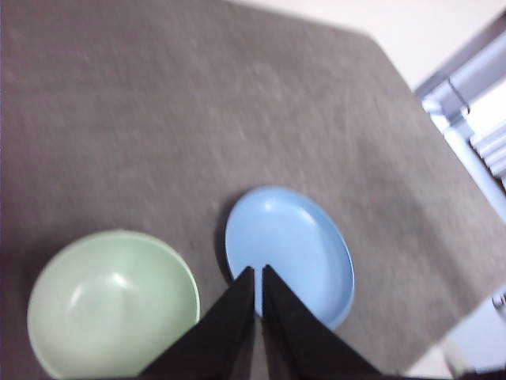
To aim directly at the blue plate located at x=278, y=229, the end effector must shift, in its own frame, down.
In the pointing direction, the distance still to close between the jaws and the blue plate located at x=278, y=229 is 0.349 metres.
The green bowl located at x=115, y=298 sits 0.356 metres from the camera.
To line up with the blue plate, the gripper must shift right.
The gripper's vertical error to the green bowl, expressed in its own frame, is 0.154 metres down.
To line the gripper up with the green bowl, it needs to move 0.143 metres left.
